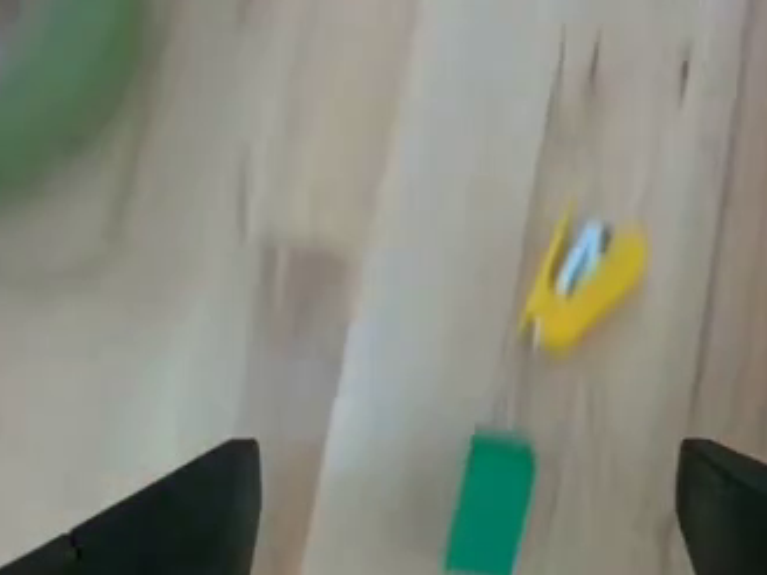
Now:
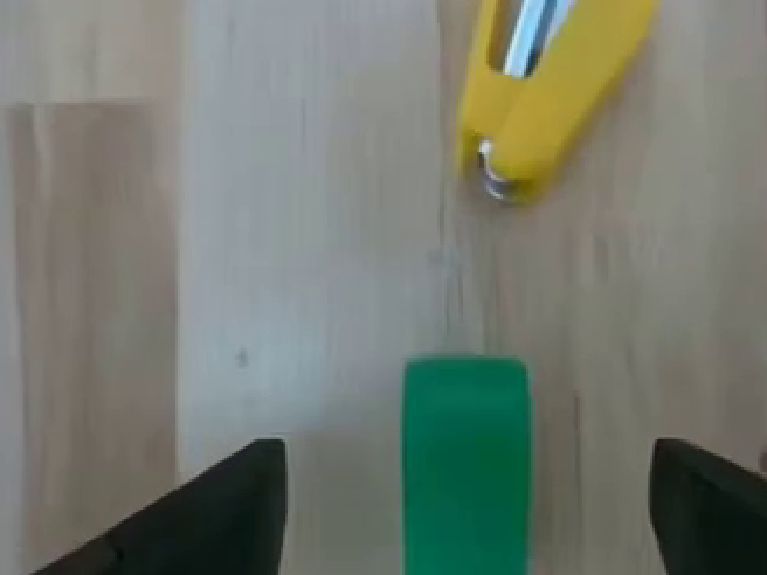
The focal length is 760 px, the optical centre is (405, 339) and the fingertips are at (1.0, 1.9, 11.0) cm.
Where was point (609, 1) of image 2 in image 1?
[619, 262]
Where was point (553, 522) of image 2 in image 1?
[533, 532]
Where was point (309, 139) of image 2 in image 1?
[436, 293]
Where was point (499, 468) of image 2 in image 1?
[513, 498]
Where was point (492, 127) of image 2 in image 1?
[544, 313]
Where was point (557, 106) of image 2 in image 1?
[581, 311]
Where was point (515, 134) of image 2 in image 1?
[556, 322]
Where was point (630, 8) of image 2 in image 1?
[630, 266]
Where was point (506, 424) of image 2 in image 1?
[519, 476]
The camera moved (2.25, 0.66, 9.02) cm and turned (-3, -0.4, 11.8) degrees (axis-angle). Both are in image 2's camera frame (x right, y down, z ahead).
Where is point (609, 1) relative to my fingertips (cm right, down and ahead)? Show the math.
Match in image 1: (619, 262)
Lens distortion: small
Corrected for the turn = (619, 262) rotated by (3, 0.4, -11.8) degrees = (602, 178)
Shift in y = 178 - 1 = 177 px
Pixels from centre = 178 - 339 = -161 px
Depth = (focal length * move down - pixels from centre * move ahead) / shift = (760 * 0.66 - (-161) * 9.02) / 177 = (501.6 - (-1452.22)) / 177 = 1953.82 / 177 = 11.0 cm
Right of the camera = (x - centre x) * depth / focal length = (609 - 405) * 11.0 / 760 = 3.0 cm
Down from the camera = (y - centre y) * depth / focal length = (1 - 339) * 11.0 / 760 = -4.9 cm
From the fingertips = (right, down, depth) - fingertips = (3.0, -4.9, 11.0) - (1.0, 1.9, 11.0) = (2.0, -6.8, 0.0) cm
Would the fingertips close on that exact spot? no
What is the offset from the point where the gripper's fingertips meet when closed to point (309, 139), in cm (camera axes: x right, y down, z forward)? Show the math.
Match in image 1: (436, 293)
Lens distortion: small
Corrected for the turn = (436, 293) rotated by (3, 0.4, -11.8) degrees = (427, 247)
Shift in x = 427 - 309 = 118 px
Pixels from centre = 427 - 405 = 22 px
Depth = (focal length * move right - pixels from centre * move ahead) / shift = (760 * 2.25 - 22 * 9.02) / 118 = (1710 - 198.44) / 118 = 1511.56 / 118 = 12.8 cm
Right of the camera = (x - centre x) * depth / focal length = (309 - 405) * 12.8 / 760 = -1.6 cm
Down from the camera = (y - centre y) * depth / focal length = (139 - 339) * 12.8 / 760 = -3.4 cm
From the fingertips = (right, down, depth) - fingertips = (-1.6, -3.4, 12.8) - (1.0, 1.9, 11.0) = (-2.6, -5.3, 1.8) cm
Would the fingertips close on that exact spot? no
